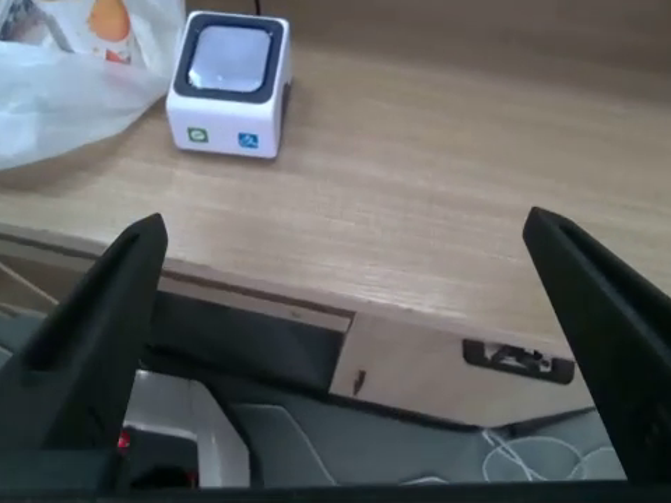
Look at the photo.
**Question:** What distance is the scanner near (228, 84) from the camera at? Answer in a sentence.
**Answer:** The scanner near (228, 84) sits 37.7 centimeters from the camera.

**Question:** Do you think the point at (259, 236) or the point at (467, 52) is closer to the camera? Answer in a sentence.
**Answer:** Looking at the point at (259, 236) and the point at (467, 52), what sits nearer the lens is the point at (259, 236).

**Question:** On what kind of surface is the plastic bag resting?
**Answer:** A light wood-grain desktop

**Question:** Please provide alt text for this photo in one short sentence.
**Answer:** A robot gripper is held above a desk bearing a small white device with a dark-rimmed top and a plastic bag.

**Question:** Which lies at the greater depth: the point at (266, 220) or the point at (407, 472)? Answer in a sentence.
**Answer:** Comparing how far the point at (266, 220) and the point at (407, 472) are from the camera, the farther is the point at (407, 472).

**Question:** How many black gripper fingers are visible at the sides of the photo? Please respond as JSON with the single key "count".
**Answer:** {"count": 2}

